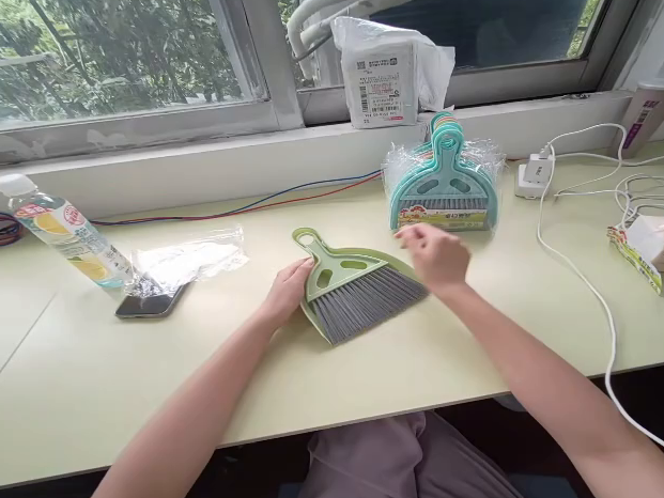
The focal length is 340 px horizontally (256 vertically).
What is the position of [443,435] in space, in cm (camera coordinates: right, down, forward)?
(15.7, 34.7, 44.5)

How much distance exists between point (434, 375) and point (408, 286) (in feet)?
0.489

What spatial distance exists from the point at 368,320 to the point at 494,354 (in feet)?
0.491

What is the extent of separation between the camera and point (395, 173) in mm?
531

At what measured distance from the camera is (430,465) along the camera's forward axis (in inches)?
16.00

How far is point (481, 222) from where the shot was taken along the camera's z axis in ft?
1.774

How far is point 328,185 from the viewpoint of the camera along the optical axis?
2.278 feet

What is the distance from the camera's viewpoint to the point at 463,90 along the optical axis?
797 millimetres

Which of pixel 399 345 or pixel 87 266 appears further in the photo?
pixel 87 266

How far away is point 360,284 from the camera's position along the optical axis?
17.35 inches

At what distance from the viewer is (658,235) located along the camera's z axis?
0.411 m

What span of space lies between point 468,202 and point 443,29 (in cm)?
125.5

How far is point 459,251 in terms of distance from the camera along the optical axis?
1.271 feet

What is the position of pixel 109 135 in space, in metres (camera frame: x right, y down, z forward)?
(-0.416, -0.281, 0.692)

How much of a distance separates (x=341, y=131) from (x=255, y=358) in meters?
0.563

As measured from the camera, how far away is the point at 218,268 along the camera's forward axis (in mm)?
523

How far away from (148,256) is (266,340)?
0.317 metres

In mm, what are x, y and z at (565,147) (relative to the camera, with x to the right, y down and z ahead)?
(490, -281, 704)

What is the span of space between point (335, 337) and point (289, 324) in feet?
0.189
